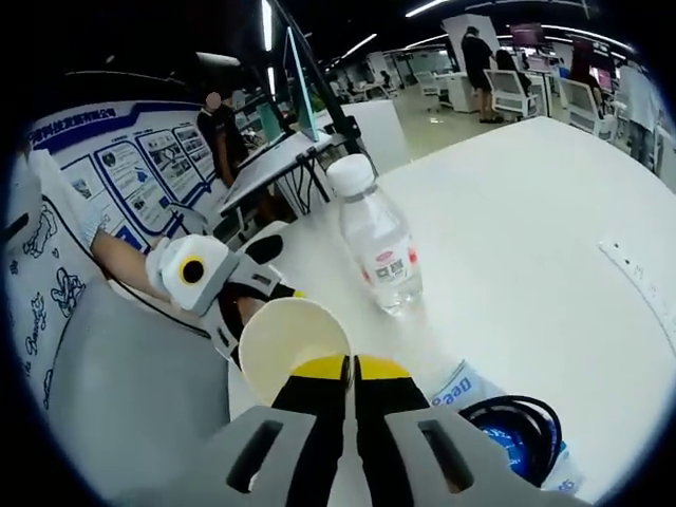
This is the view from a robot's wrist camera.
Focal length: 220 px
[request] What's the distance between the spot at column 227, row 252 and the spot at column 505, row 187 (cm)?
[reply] 44.1 cm
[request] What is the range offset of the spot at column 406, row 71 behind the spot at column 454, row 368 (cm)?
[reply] 359.2 cm
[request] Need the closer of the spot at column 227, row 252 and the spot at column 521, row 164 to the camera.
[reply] the spot at column 227, row 252
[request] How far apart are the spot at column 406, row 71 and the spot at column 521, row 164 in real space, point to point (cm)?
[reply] 551.1 cm
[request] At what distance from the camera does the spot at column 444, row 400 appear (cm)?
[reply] 14.7 cm
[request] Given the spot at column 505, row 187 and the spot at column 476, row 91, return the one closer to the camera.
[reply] the spot at column 505, row 187
